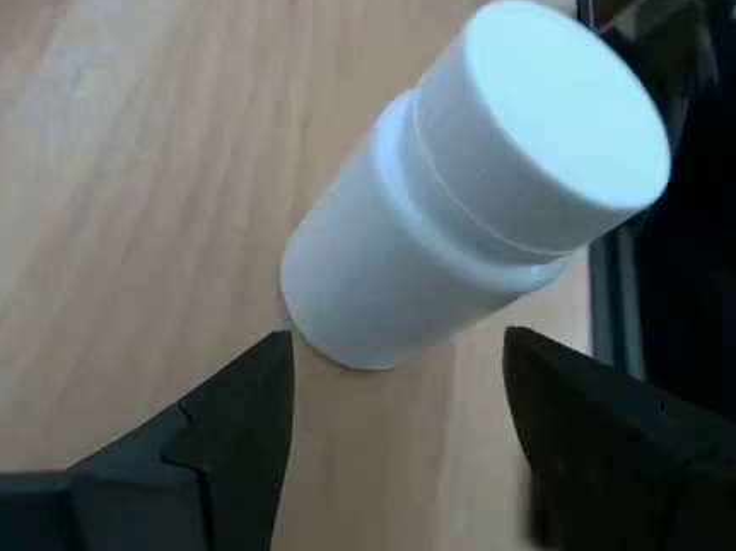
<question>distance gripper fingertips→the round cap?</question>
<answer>5.4 cm</answer>
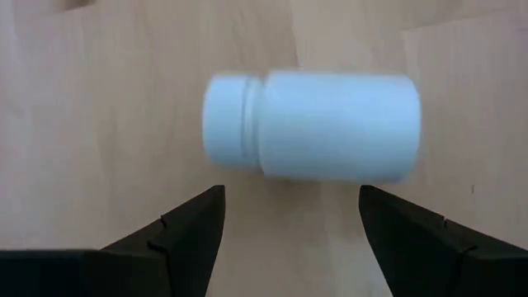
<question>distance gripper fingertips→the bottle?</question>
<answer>3.8 cm</answer>
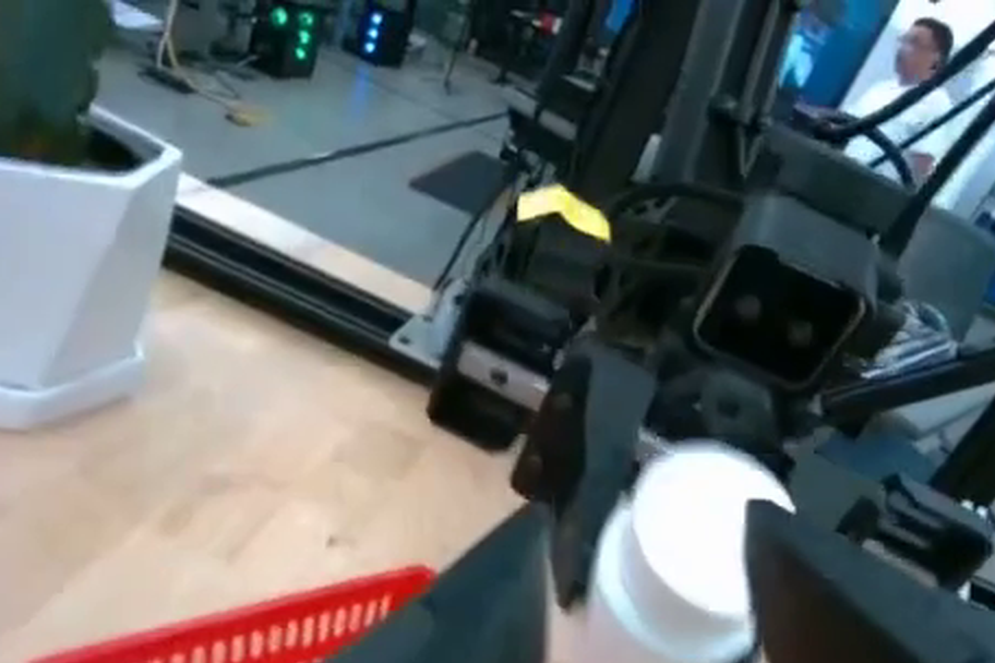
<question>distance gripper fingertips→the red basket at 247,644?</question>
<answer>22.5 cm</answer>
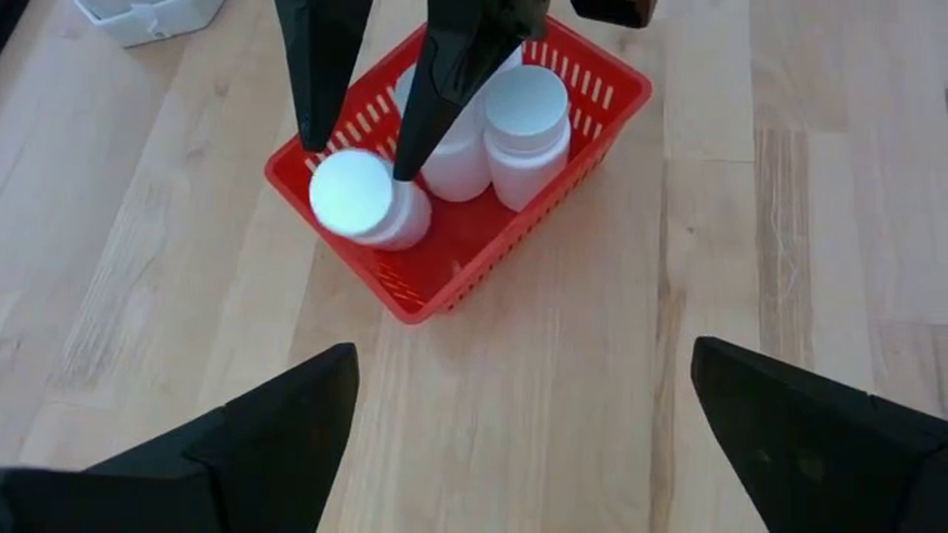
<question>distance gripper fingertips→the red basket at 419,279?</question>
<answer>15.3 cm</answer>
